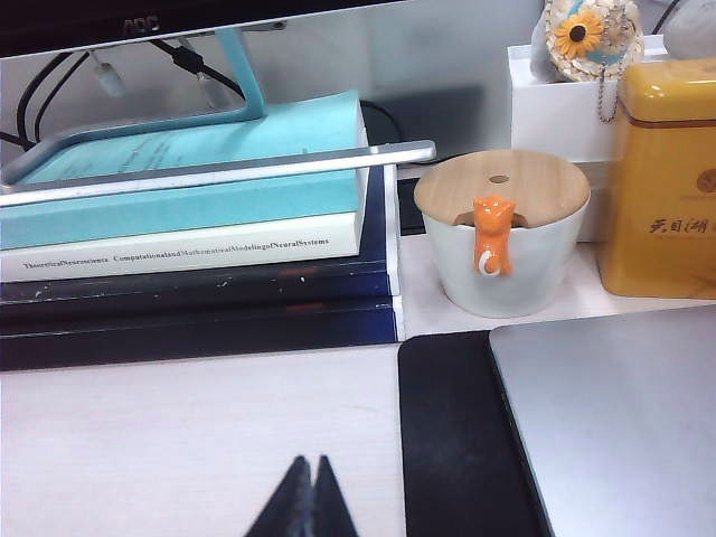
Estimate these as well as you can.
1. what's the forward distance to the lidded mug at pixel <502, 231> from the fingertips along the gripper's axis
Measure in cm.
18.1 centimetres
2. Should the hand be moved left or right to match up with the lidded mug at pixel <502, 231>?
Right
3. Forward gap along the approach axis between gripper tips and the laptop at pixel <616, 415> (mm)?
106 millimetres
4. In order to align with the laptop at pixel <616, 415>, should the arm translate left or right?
Right
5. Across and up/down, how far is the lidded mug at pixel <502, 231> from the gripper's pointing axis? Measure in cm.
Right by 7.9 centimetres, down by 4.4 centimetres
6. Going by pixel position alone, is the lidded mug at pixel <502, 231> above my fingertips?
Yes
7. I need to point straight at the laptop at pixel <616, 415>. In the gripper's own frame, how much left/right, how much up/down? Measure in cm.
Right by 12.4 centimetres, down by 10.1 centimetres
